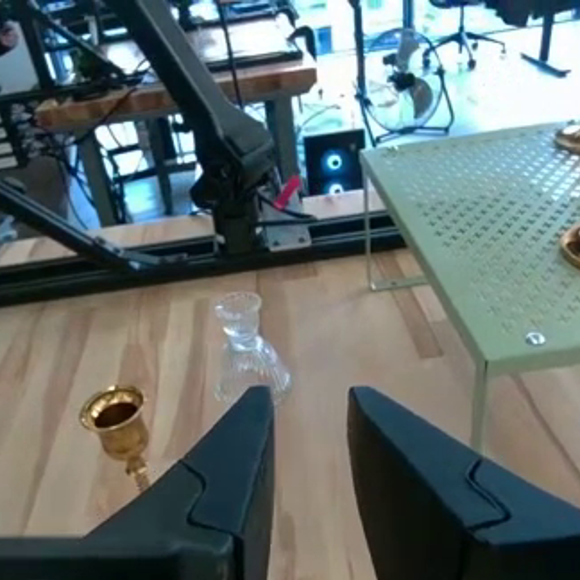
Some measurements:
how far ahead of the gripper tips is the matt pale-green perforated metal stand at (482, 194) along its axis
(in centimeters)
35.4
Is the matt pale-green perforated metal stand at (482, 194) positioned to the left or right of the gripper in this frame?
right
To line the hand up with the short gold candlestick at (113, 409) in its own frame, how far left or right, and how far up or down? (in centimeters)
8.8 left, 9.1 down
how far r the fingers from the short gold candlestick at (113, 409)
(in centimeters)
20.8
